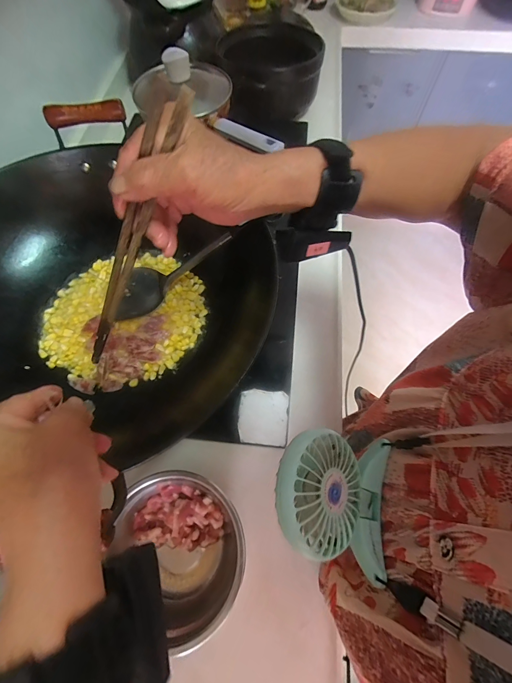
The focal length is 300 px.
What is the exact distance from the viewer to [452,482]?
0.183m

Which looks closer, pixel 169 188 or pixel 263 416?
pixel 169 188

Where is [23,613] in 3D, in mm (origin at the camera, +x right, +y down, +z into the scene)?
(-94, 110, 123)

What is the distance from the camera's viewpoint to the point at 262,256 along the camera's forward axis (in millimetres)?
445

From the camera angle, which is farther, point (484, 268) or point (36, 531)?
point (484, 268)

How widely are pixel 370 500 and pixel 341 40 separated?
1.293m

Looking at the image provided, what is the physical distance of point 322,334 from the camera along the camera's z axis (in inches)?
20.56

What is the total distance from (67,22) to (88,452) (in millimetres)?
991

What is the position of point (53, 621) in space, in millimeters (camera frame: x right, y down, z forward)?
(-83, 114, 124)

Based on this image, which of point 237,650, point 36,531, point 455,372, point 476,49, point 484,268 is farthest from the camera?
point 476,49

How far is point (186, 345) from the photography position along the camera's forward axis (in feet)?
1.402

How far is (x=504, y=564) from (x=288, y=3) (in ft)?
4.525

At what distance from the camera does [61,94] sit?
745 mm

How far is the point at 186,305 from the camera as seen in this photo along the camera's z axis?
45.2 centimetres

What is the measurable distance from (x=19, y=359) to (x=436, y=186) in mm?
509

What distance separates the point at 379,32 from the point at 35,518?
1.365 m

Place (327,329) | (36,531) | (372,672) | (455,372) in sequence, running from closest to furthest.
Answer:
(36,531) < (372,672) < (455,372) < (327,329)

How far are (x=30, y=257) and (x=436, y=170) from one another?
1.731ft

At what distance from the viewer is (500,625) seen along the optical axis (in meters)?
0.134

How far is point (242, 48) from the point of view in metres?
0.730

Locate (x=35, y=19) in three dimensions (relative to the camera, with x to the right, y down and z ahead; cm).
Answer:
(-47.8, -69.8, 65.6)

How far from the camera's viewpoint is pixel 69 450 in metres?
0.162
